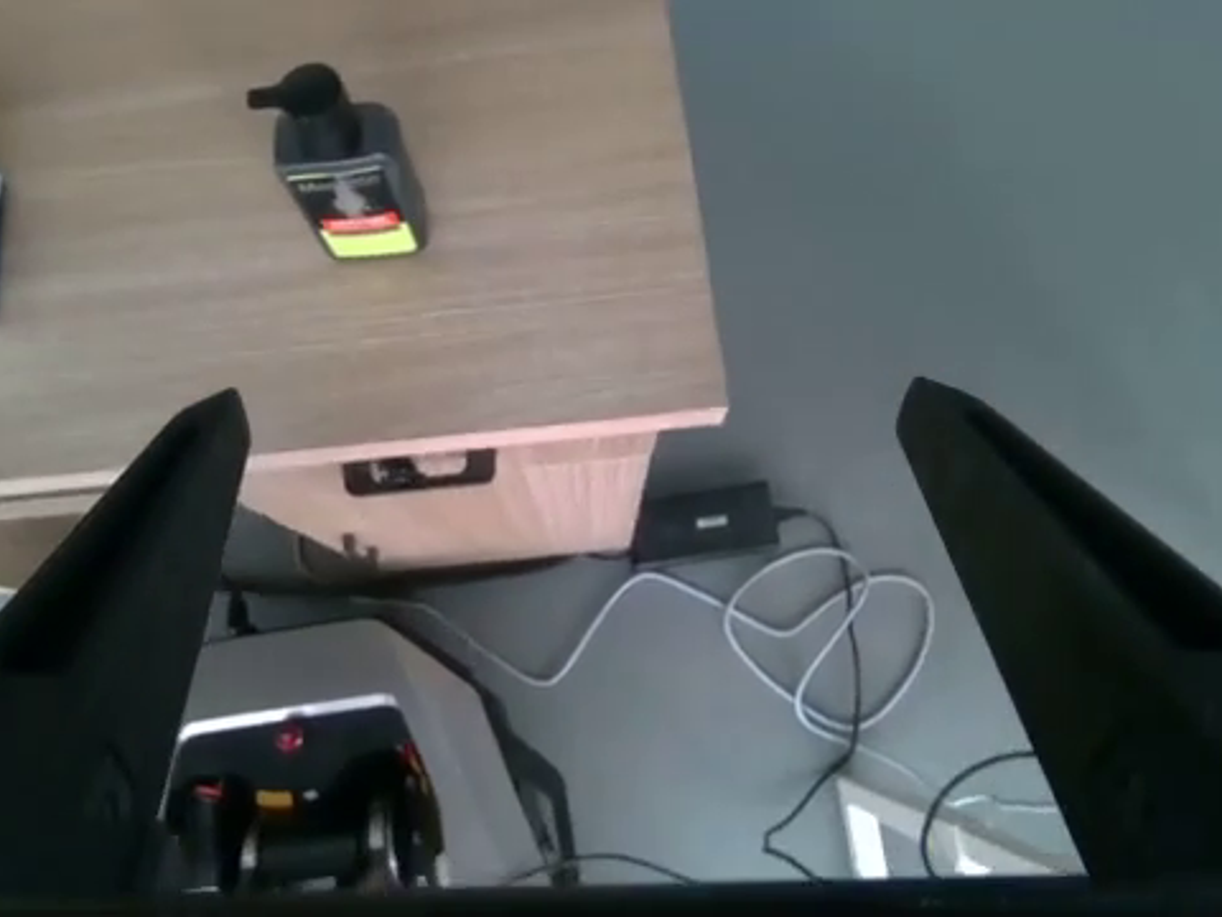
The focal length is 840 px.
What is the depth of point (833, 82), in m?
1.336
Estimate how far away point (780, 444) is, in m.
1.179
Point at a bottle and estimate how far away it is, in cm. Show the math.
Position in the image: (344, 169)
Edges: (288, 190), (400, 141)
Size in pixels = √((400 − 288)² + (190 − 141)²) = 122 px
Real size ≈ 6.3 cm
Distance from the camera = focal length × real size ÷ size in pixels = 840 × 6.3 ÷ 122 = 43.4 cm
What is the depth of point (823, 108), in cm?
132.5
